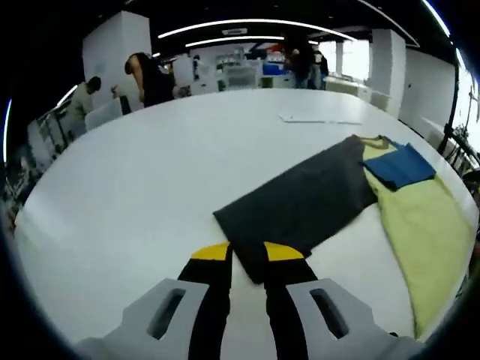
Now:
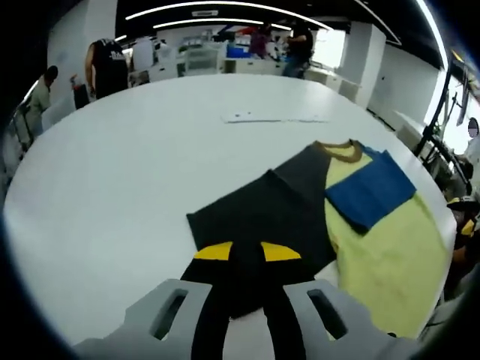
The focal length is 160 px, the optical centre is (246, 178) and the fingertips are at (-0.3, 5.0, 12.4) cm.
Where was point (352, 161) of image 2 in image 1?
[381, 148]
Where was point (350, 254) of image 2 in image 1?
[386, 201]
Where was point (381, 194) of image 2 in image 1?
[406, 170]
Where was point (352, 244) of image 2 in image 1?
[386, 194]
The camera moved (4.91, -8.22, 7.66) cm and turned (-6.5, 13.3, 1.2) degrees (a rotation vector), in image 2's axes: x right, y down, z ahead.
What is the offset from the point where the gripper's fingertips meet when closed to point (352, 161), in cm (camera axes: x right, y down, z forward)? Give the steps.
Same point in image 1: (381, 148)
Lens distortion: too large to triangulate
Estimated depth ≈ 26.1 cm
Right of the camera ≈ 20.6 cm
Down from the camera ≈ -3.3 cm
Offset = (right, down, depth) - fingertips = (20.6, -3.3, 26.1) - (-0.3, 5.0, 12.4) = (20.9, -8.3, 13.7) cm
Between the fingers? no
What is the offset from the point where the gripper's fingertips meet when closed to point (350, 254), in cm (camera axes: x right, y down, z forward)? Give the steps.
Same point in image 1: (386, 201)
Lens distortion: too large to triangulate
Estimated depth ≈ 14.7 cm
Right of the camera ≈ 12.7 cm
Down from the camera ≈ 9.3 cm
Offset = (right, down, depth) - fingertips = (12.7, 9.3, 14.7) - (-0.3, 5.0, 12.4) = (13.0, 4.3, 2.3) cm
Between the fingers? no
